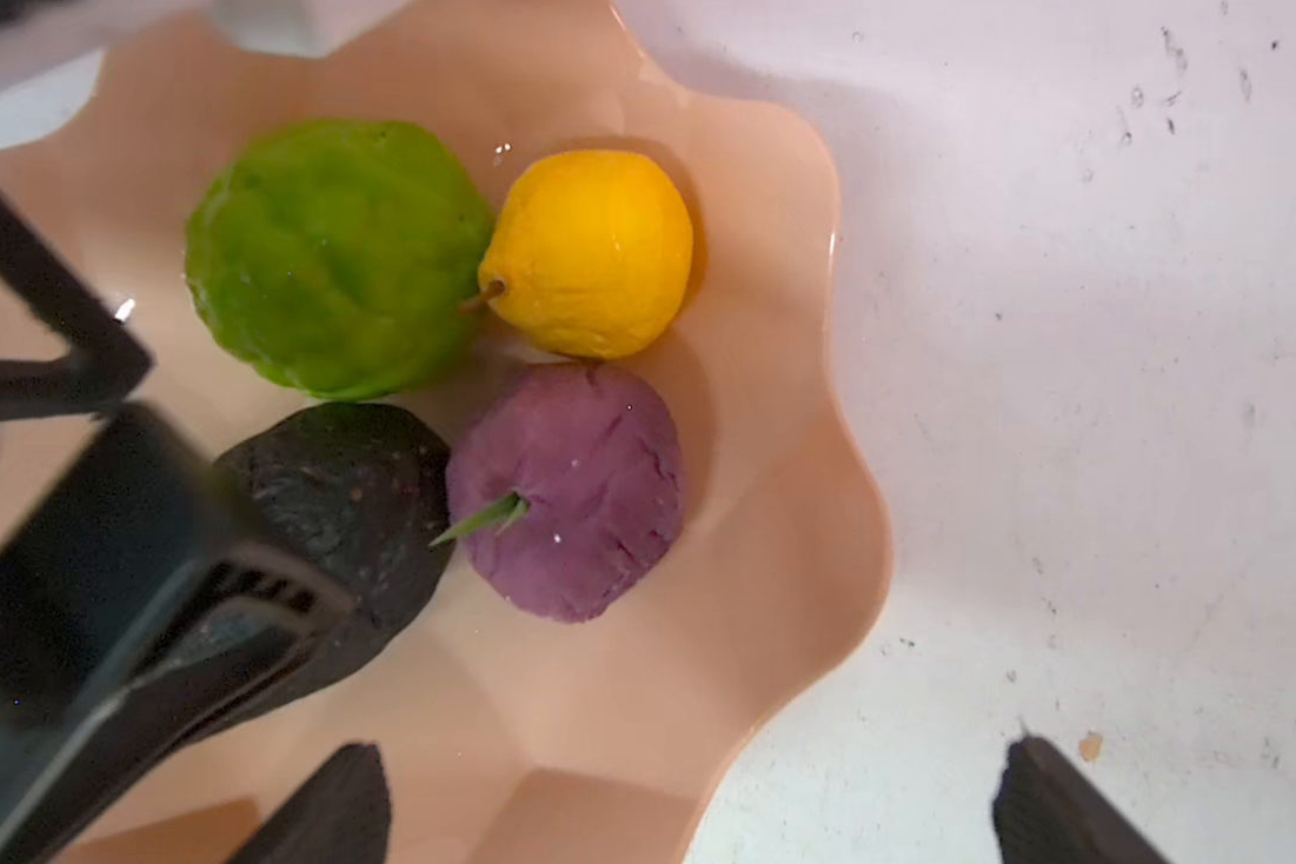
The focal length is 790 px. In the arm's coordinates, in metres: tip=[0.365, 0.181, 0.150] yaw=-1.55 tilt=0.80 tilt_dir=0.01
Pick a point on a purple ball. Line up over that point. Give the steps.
Purple ball: pixel (570, 442)
Spot straight below the gripper: (688, 709)
Gap right in the image ≈ -0.027 m
Gap up in the image ≈ 0.055 m
Image right, in the arm's axes = (cos(yaw), sin(yaw)) = (cos(-1.55), sin(-1.55)) = (0.021, -1.000)
Image up, in the arm's axes = (-sin(yaw), cos(yaw)) = (1.000, 0.021)
Move = gap right · image right + gap up · image up = -0.027 · (0.021, -1.000) + 0.055 · (1.000, 0.021) = (0.054, 0.028) m
Target = tip + move = (0.365, 0.181) + (0.054, 0.028) = (0.419, 0.209) m
Distance to move = √(0.054² + 0.028²) = 0.061 m
Lined up to begin with (within 0.02 m)? 0.061 ≥ 0.02, so no
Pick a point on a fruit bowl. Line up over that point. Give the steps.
Fruit bowl: pixel (563, 740)
Spot straight below the gripper: (688, 709)
Gap right in the image ≈ -0.031 m
Gap up in the image ≈ -0.007 m
Image right, in the arm's axes = (cos(yaw), sin(yaw)) = (cos(-1.55), sin(-1.55)) = (0.021, -1.000)
Image up, in the arm's axes = (-sin(yaw), cos(yaw)) = (1.000, 0.021)
Move = gap right · image right + gap up · image up = -0.031 · (0.021, -1.000) + (-0.007) · (1.000, 0.021) = (-0.008, 0.031) m
Target = tip + move = (0.365, 0.181) + (-0.008, 0.031) = (0.357, 0.212) m
Distance to move = √((-0.008)² + 0.031²) = 0.032 m
Lined up to begin with (within 0.02 m)? 0.032 ≥ 0.02, so no
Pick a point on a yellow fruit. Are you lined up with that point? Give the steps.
Yellow fruit: pixel (586, 270)
Spot straight below the gripper: (688, 709)
Gap right in the image ≈ -0.024 m
Gap up in the image ≈ 0.092 m
Image right, in the arm's axes = (cos(yaw), sin(yaw)) = (cos(-1.55), sin(-1.55)) = (0.021, -1.000)
Image up, in the arm's axes = (-sin(yaw), cos(yaw)) = (1.000, 0.021)
Move = gap right · image right + gap up · image up = -0.024 · (0.021, -1.000) + 0.092 · (1.000, 0.021) = (0.091, 0.026) m
Target = tip + move = (0.365, 0.181) + (0.091, 0.026) = (0.456, 0.207) m
Distance to move = √(0.091² + 0.026²) = 0.095 m
Lined up (within 0.02 m)? 0.095 ≥ 0.02, so no
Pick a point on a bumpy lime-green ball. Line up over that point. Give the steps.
Bumpy lime-green ball: pixel (343, 226)
Spot straight below the gripper: (688, 709)
Gap right in the image ≈ -0.079 m
Gap up in the image ≈ 0.099 m
Image right, in the arm's axes = (cos(yaw), sin(yaw)) = (cos(-1.55), sin(-1.55)) = (0.021, -1.000)
Image up, in the arm's axes = (-sin(yaw), cos(yaw)) = (1.000, 0.021)
Move = gap right · image right + gap up · image up = -0.079 · (0.021, -1.000) + 0.099 · (1.000, 0.021) = (0.097, 0.081) m
Target = tip + move = (0.365, 0.181) + (0.097, 0.081) = (0.462, 0.262) m
Distance to move = √(0.097² + 0.081²) = 0.126 m
Lined up to begin with (within 0.02 m)? 0.126 ≥ 0.02, so no
